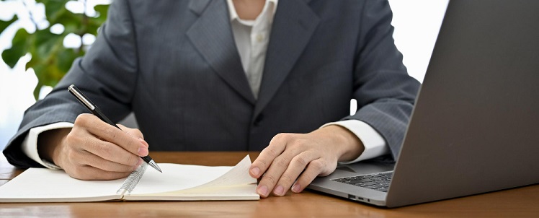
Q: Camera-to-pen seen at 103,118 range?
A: approx. 102 centimetres
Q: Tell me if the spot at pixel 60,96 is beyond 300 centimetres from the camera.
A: no
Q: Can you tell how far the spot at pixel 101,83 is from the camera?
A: approx. 142 centimetres
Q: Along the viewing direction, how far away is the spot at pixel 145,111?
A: approx. 150 centimetres
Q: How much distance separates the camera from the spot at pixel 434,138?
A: approx. 85 centimetres
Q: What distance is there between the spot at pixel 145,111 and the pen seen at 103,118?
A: approx. 48 centimetres
